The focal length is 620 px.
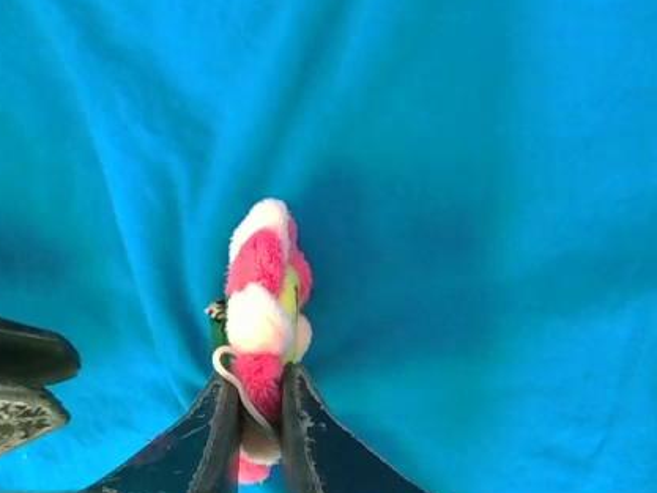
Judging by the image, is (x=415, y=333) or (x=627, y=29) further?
(x=415, y=333)

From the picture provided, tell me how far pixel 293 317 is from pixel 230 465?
1.64 inches

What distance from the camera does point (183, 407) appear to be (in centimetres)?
19.0

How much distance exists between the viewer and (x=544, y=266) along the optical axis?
15.2cm

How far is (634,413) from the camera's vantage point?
0.15m

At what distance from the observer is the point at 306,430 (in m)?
0.10

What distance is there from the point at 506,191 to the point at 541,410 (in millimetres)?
56

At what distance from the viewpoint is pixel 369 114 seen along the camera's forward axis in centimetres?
16.0

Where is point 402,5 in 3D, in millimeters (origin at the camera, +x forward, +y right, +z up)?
(154, 17, 58)

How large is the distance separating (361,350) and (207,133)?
0.07 metres

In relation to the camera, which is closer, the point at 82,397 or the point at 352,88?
the point at 352,88

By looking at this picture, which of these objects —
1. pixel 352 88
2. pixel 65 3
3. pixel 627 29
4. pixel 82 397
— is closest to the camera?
pixel 627 29

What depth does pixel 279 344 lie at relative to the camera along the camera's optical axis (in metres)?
0.13

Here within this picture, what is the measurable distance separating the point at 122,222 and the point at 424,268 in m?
0.09

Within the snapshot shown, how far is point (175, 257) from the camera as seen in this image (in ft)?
0.60

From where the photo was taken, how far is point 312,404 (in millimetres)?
114

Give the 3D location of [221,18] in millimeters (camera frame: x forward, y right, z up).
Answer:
(169, -29, 61)

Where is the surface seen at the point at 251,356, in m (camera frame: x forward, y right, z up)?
(0.127, -0.016, -0.023)

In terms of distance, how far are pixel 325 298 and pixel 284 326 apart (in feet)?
0.14

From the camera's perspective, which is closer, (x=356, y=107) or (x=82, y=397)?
(x=356, y=107)

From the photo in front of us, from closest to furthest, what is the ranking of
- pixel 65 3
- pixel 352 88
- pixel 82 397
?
pixel 352 88 < pixel 65 3 < pixel 82 397

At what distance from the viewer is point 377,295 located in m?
0.17
